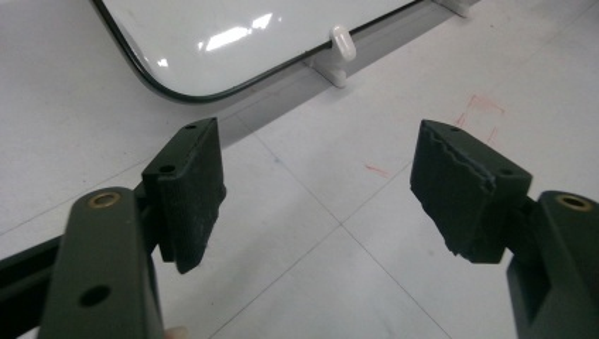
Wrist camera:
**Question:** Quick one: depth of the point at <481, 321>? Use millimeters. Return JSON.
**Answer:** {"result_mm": 140}

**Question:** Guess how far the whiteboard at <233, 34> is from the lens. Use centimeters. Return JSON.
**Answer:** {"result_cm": 15.7}

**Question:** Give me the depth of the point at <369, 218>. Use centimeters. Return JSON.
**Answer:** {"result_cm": 16.2}

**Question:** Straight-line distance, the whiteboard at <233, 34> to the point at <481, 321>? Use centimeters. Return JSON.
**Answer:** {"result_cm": 18.3}

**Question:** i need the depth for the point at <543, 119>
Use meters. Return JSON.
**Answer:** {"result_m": 0.225}

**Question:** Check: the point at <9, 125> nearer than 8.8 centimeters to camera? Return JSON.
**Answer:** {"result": false}

